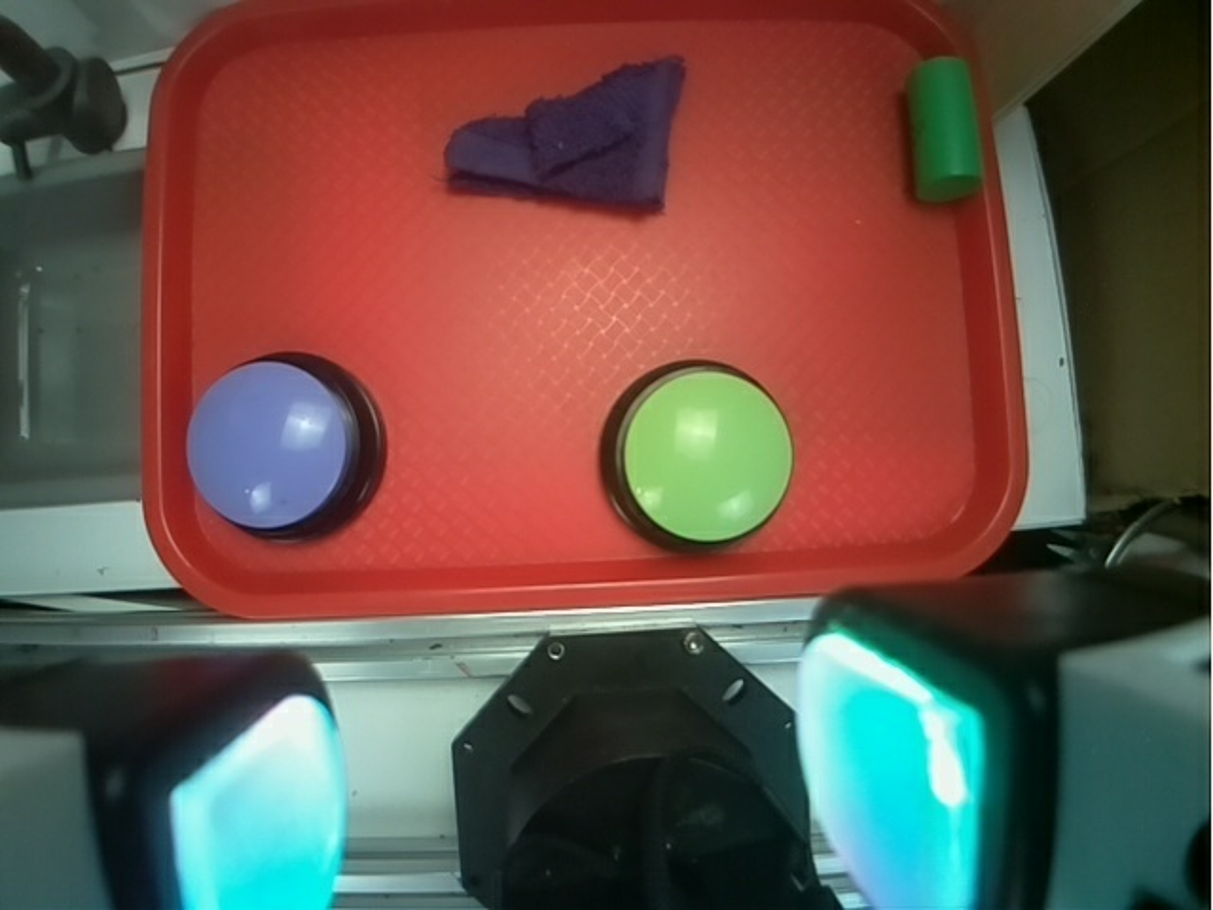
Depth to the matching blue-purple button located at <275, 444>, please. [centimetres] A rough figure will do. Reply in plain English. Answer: I'd estimate 26 cm.
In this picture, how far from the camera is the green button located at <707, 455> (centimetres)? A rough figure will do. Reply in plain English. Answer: Somewhere near 26 cm.
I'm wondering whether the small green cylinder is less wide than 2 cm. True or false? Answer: false
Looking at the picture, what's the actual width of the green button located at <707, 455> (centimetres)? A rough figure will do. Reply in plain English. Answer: About 7 cm.
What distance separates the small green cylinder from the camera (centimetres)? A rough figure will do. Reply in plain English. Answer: Estimated at 28 cm.
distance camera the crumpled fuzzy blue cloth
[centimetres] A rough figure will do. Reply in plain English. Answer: Roughly 28 cm.
